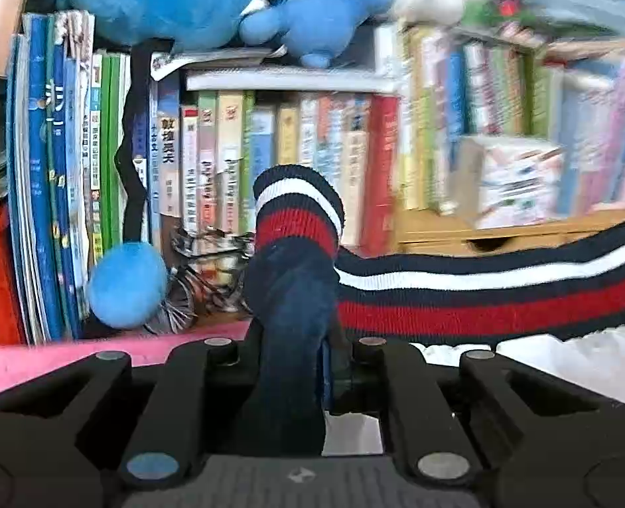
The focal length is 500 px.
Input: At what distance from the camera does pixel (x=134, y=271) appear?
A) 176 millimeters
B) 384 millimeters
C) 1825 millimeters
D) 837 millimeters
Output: B
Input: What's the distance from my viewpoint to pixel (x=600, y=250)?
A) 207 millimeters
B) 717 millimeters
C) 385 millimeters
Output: A
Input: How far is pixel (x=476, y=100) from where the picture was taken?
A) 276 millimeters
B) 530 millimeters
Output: B
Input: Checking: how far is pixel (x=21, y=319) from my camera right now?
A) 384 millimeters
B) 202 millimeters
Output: A
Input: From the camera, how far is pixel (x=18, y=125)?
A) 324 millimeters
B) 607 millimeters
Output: A
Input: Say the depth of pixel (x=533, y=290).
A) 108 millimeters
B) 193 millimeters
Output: B
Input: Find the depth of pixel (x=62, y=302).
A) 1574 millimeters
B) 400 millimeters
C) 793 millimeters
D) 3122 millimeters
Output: B
